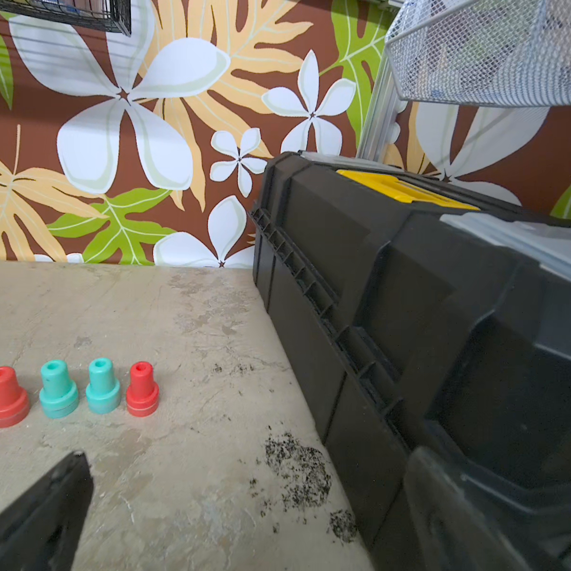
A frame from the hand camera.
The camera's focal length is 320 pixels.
How far from the tips of my gripper is the black toolbox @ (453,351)?
Answer:
9.5 cm.
